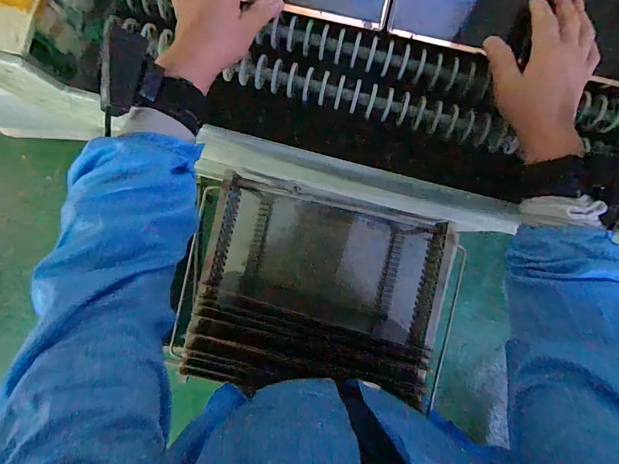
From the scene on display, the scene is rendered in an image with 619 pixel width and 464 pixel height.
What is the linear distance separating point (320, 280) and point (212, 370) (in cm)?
38.1

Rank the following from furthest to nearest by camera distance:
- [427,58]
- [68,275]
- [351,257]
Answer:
[351,257] > [427,58] > [68,275]

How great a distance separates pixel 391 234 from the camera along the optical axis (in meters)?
0.919

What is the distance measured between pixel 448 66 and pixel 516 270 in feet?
0.814

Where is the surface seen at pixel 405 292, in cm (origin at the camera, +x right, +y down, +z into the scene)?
(23.7, 15.0, 91.7)

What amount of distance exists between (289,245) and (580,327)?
0.689 meters

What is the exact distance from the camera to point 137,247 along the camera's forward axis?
307 millimetres

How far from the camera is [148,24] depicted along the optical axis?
0.461m

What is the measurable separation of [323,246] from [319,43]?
22.15 inches

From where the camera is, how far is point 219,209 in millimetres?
714

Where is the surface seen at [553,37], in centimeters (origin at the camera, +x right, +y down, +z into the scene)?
(25.2, -20.0, 38.5)

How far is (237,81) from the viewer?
460 millimetres

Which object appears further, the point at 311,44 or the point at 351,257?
the point at 351,257

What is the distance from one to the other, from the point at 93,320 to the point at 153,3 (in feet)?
1.302

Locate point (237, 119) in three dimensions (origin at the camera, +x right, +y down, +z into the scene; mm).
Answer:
(-91, -142, 471)

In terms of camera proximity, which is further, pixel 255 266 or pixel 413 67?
pixel 255 266

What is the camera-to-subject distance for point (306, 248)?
0.947 m

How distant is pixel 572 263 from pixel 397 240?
58.1 centimetres

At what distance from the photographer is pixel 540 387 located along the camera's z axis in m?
0.346

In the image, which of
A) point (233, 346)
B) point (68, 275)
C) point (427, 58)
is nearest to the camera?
point (68, 275)

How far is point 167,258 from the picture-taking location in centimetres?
32.3

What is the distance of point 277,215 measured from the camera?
36.95 inches
